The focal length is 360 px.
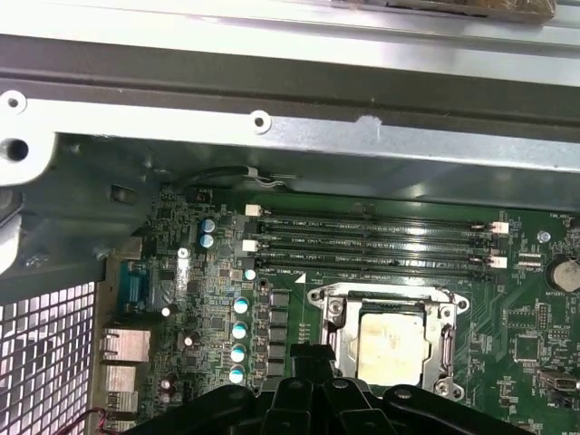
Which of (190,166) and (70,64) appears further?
(190,166)

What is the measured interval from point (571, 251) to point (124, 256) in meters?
0.28

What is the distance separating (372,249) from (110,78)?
0.18m

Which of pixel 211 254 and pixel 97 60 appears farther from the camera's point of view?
pixel 211 254

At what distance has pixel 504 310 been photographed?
231 millimetres

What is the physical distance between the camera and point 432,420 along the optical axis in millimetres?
98

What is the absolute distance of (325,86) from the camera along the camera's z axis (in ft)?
0.25

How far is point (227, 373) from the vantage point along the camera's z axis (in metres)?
0.22

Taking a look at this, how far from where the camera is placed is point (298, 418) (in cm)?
9.0

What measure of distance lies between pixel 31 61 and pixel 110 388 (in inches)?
6.88

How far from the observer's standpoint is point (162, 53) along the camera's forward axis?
2.93 inches

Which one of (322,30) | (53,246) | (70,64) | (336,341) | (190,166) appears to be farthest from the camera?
(322,30)

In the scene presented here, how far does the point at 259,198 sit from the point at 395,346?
0.407ft

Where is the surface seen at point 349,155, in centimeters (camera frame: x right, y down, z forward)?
(1.3, -1.4, 7.7)

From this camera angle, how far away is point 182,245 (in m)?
0.22

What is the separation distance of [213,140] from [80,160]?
57 millimetres

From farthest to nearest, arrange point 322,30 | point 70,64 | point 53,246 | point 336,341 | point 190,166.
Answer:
1. point 322,30
2. point 336,341
3. point 190,166
4. point 53,246
5. point 70,64

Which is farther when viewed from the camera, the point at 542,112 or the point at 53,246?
the point at 53,246

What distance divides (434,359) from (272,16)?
0.25m

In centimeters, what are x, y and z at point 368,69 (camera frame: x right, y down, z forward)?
(1.7, -3.3, 7.6)

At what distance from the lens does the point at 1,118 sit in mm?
72

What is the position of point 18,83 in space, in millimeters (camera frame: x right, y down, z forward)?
(-56, -29, 73)

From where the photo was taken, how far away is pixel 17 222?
8.7cm
